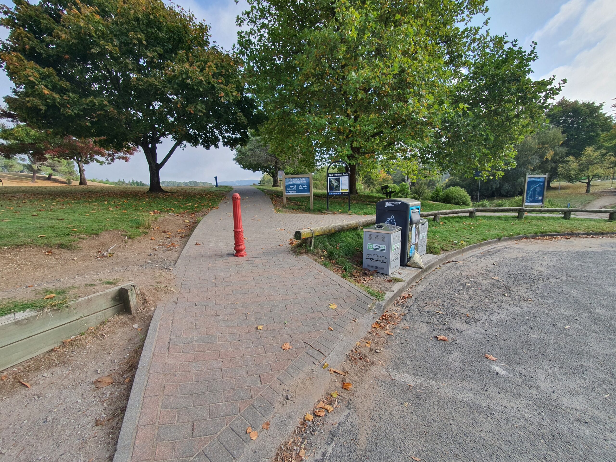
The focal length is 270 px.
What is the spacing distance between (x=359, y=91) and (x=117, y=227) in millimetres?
10144

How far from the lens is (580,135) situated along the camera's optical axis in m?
42.2

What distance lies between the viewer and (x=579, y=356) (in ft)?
9.46

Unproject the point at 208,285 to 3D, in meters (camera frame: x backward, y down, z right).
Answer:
(-4.12, 0.83, -1.52)

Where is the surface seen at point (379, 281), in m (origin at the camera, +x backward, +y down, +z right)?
(-4.71, 0.88, 1.26)

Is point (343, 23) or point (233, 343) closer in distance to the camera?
point (233, 343)

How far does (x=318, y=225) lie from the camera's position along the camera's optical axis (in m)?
8.52

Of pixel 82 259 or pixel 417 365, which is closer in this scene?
pixel 417 365

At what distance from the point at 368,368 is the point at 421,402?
1.88 feet

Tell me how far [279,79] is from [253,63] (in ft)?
8.25

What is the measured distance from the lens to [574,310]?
3932 mm

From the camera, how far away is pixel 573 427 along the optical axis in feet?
6.62

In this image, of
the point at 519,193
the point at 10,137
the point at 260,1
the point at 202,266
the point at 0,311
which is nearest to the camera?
the point at 0,311

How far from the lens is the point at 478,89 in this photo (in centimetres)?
1372

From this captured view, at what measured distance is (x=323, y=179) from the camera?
35.1 metres

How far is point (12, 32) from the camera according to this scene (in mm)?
11227

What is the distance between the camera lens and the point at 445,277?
5441 mm

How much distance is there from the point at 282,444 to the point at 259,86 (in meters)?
15.1

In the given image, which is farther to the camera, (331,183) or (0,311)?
(331,183)

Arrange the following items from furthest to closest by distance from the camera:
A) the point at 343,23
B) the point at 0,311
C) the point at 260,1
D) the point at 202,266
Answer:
the point at 260,1, the point at 343,23, the point at 202,266, the point at 0,311

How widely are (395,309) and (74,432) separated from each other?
3691mm

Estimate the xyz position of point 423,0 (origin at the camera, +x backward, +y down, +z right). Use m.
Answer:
(-12.64, -10.89, 5.47)

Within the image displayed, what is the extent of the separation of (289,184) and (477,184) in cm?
3590
